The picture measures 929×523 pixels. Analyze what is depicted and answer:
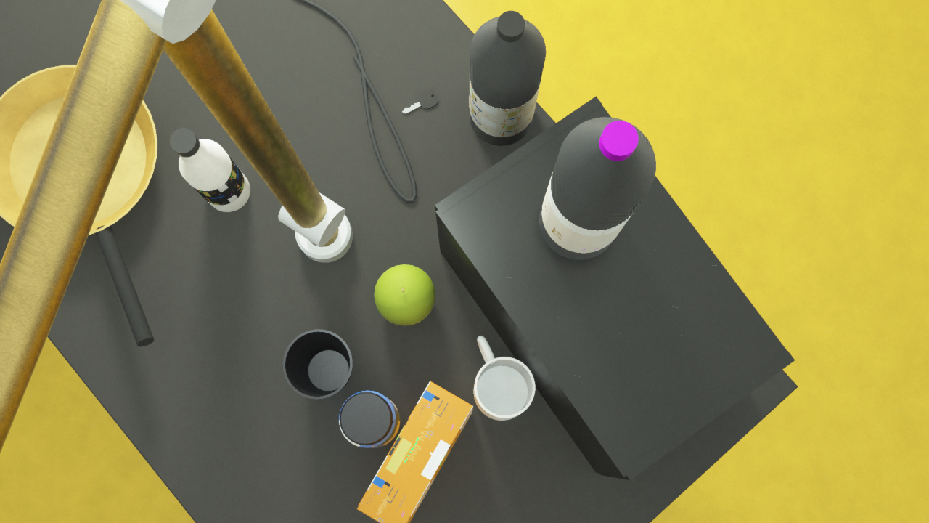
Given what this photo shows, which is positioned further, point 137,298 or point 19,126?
point 19,126

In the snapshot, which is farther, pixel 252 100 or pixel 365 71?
pixel 365 71

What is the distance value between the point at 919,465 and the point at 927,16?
895mm

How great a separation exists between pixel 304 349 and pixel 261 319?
0.10 meters

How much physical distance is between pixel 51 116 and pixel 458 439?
709mm

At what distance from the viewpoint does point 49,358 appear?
1.97m

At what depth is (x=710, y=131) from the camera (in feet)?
6.72

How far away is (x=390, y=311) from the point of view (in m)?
1.32

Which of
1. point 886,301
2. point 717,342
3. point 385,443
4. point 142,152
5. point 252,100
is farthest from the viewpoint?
point 886,301

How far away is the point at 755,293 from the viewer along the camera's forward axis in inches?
78.31

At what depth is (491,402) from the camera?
1352 mm

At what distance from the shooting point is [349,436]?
123.1 cm

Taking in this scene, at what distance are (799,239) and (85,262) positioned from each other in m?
1.31

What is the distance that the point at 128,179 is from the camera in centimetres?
140.6

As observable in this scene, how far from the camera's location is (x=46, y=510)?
6.285ft

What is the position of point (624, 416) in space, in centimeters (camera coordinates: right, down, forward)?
(17.2, 16.7, 111.5)

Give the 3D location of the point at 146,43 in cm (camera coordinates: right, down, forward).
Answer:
(-19.1, -13.0, 62.0)
